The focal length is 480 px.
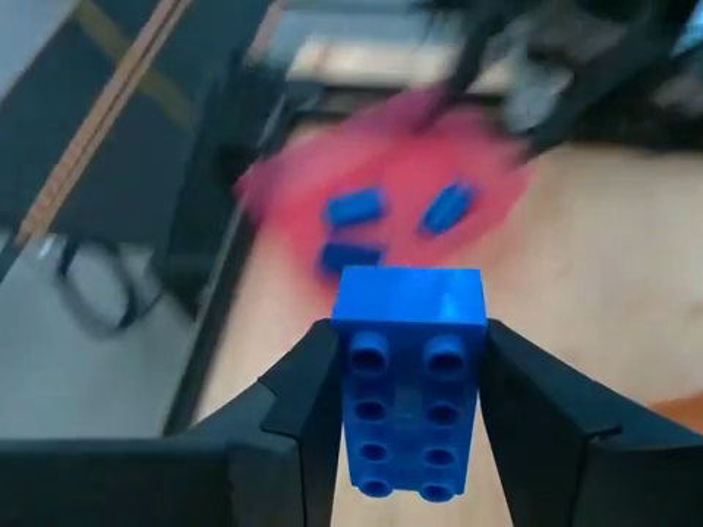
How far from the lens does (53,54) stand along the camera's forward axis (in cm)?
215.1

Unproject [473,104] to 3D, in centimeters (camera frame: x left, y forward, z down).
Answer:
(-15.8, 60.6, -20.4)

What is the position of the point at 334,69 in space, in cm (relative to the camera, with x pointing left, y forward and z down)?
(2.3, 67.0, -27.3)

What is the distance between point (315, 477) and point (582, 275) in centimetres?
47.6

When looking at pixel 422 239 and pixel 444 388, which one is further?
pixel 422 239

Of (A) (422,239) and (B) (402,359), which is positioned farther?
(A) (422,239)

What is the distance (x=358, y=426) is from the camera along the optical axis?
0.107 m

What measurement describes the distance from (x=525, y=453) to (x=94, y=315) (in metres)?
1.540

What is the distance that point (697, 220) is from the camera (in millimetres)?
508

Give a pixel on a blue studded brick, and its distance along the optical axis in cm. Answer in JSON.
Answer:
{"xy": [407, 379], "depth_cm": 9.8}

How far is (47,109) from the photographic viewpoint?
1.955m

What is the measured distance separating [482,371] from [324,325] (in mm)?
34

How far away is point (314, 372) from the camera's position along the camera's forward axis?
79mm

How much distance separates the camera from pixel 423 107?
56.4 cm

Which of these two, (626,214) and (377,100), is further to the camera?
(377,100)

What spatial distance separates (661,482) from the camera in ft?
0.150

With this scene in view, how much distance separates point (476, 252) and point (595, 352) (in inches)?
5.91

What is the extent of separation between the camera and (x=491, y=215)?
1.632 feet
